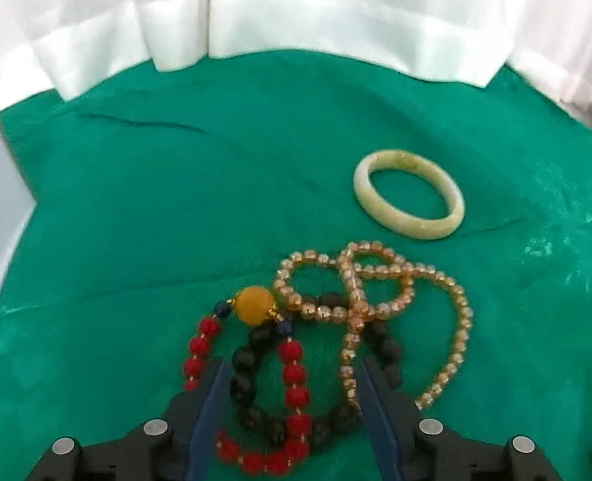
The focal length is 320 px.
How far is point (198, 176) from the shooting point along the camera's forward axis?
213mm

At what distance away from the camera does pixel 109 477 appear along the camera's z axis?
0.175 ft

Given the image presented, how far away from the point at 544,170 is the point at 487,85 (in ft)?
0.755

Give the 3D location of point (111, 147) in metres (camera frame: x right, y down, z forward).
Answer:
(-0.151, -0.082, 0.232)

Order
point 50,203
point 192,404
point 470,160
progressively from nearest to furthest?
point 192,404 < point 50,203 < point 470,160

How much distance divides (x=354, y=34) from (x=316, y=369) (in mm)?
416

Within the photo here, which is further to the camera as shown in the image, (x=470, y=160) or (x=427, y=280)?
(x=470, y=160)

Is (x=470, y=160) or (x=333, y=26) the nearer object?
(x=470, y=160)

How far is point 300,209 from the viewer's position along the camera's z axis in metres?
0.201

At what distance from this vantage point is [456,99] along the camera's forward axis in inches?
14.21

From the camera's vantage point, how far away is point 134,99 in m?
0.282

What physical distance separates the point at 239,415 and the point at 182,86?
0.311 m

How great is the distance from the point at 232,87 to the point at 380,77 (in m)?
0.176

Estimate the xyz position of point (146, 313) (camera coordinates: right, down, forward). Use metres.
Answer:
(-0.075, 0.035, 0.148)

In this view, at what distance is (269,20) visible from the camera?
0.341m

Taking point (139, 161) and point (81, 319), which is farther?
point (139, 161)

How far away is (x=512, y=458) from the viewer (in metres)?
0.053

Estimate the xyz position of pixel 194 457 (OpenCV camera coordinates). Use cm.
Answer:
(-2.5, 5.2, 6.3)

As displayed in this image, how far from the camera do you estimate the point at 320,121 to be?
0.267 meters

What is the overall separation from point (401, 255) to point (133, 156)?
205mm

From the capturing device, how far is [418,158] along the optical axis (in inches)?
9.04

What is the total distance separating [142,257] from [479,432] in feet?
0.671

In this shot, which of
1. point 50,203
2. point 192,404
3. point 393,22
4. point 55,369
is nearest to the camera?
point 192,404
